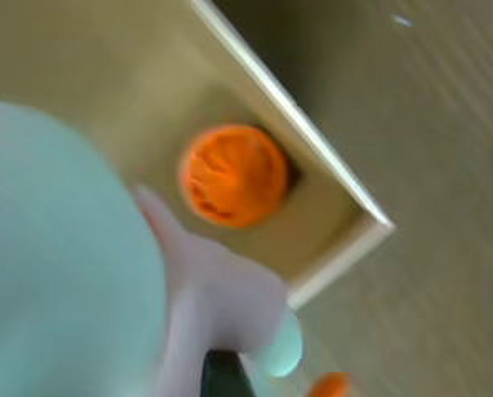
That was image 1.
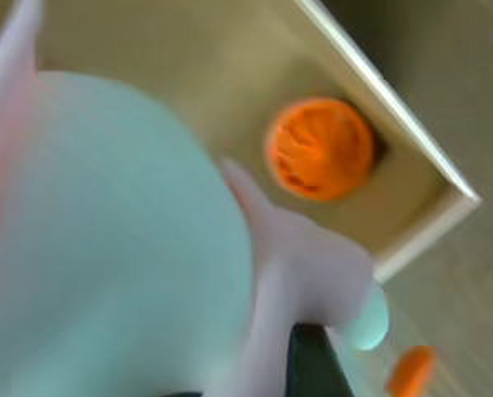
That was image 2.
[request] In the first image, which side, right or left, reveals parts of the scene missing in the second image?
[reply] right
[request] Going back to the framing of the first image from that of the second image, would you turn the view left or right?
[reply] right
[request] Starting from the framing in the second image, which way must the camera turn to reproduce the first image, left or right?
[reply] right
